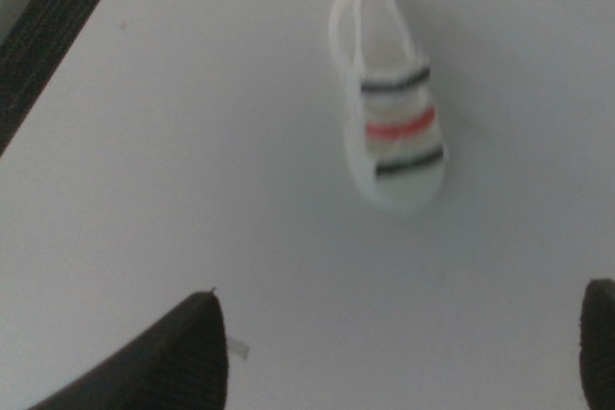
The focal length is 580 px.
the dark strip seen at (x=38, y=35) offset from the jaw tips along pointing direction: 235 millimeters
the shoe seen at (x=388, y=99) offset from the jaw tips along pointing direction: 231 millimeters
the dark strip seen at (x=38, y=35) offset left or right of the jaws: 196 millimeters left
